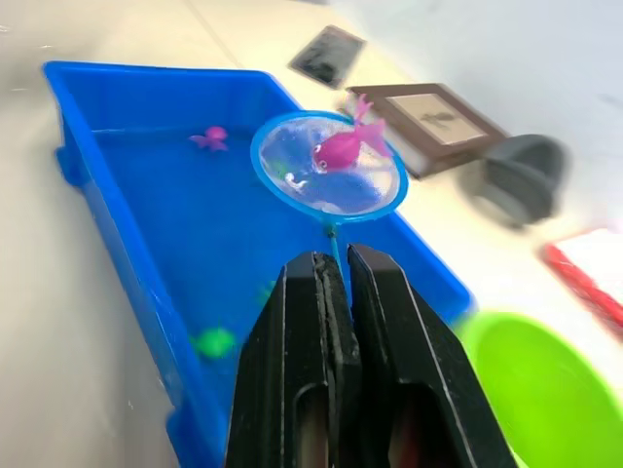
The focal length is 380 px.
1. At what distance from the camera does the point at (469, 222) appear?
475 mm
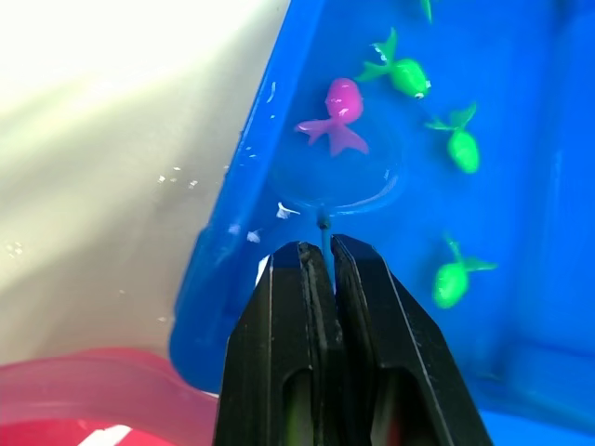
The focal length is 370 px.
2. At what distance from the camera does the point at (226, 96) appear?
175 mm
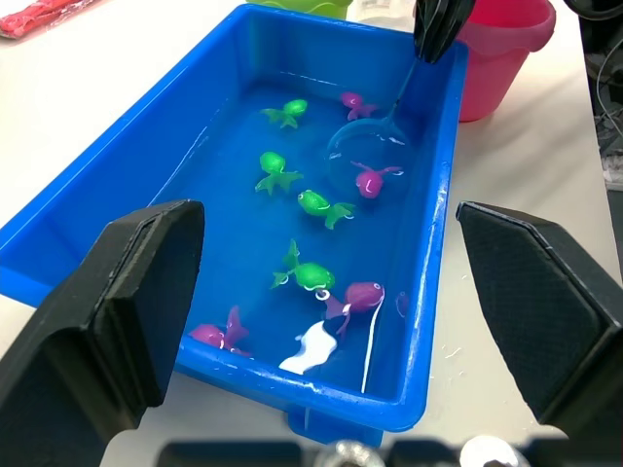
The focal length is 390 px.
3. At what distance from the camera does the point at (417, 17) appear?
257 mm
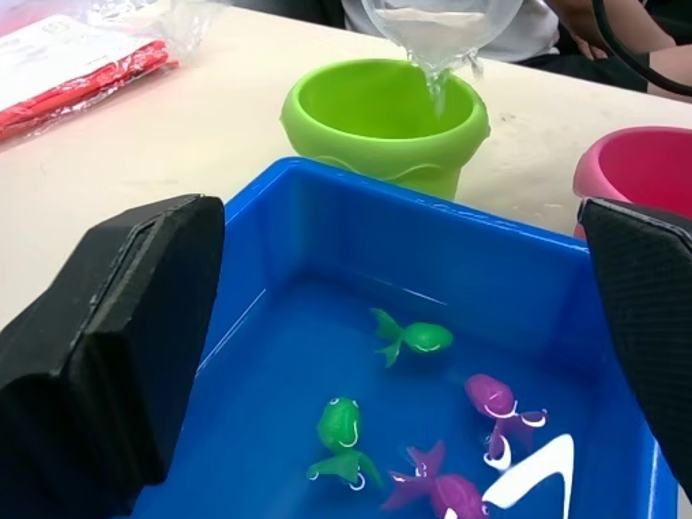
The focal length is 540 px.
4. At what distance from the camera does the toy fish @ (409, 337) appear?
266 mm
